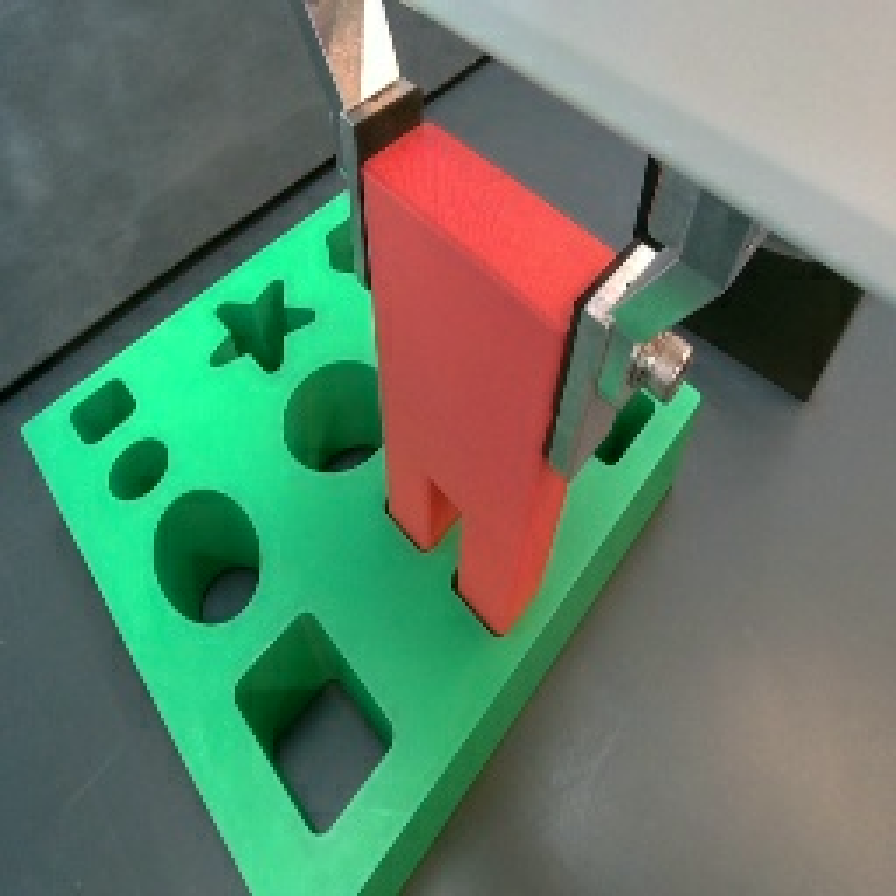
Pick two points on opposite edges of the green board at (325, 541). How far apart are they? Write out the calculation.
True size: about 23.6 cm
Edges: (87, 382), (537, 684)
Size in pixels = sqrt((537 - 87)^2 + (684 - 382)^2) = 542 px
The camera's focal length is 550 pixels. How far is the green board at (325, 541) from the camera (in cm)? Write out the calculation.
Depth = focal length * true size / size in pixels = 550 * 23.6 / 542 = 23.9 cm
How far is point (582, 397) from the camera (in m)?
0.116
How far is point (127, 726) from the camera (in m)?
0.240
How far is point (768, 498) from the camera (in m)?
0.278
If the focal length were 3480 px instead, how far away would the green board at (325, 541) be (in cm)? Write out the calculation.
Depth = focal length * true size / size in pixels = 3480 * 23.6 / 542 = 151.5 cm
